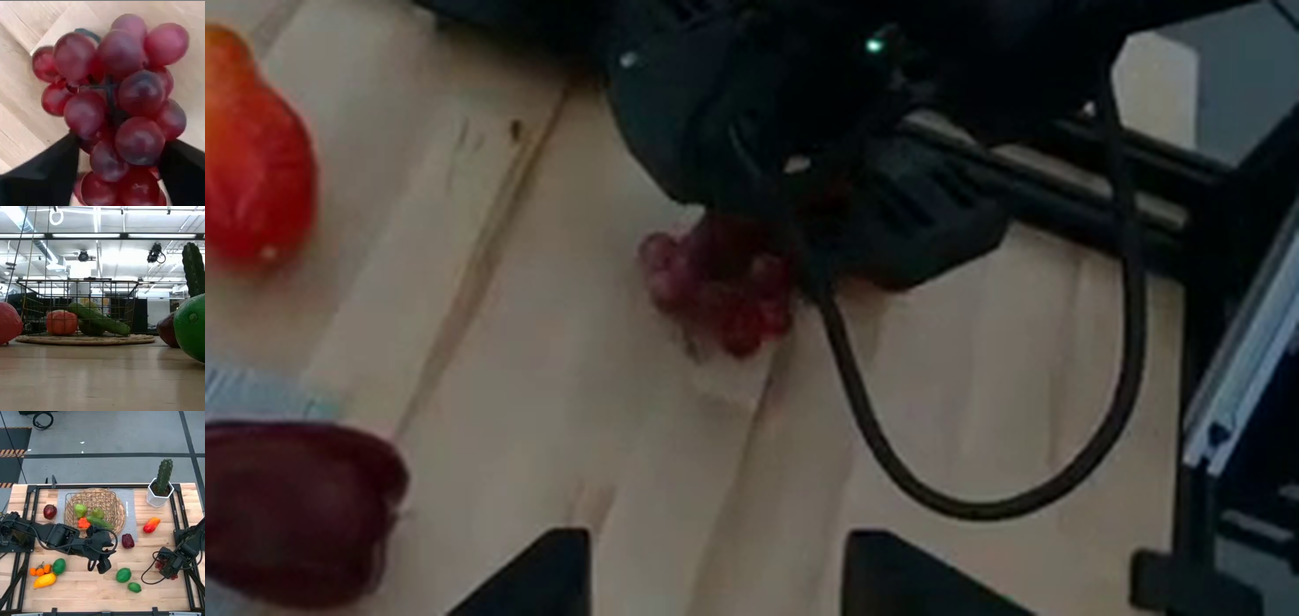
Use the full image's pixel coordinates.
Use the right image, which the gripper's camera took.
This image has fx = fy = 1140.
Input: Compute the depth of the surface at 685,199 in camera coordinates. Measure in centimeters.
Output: 42.5 cm
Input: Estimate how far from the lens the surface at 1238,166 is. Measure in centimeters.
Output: 60.5 cm
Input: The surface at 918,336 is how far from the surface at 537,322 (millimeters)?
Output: 186 mm
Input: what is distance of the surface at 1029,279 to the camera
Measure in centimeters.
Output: 60.9 cm
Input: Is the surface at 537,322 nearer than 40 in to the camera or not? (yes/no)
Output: yes
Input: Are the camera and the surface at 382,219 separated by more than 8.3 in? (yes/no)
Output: yes
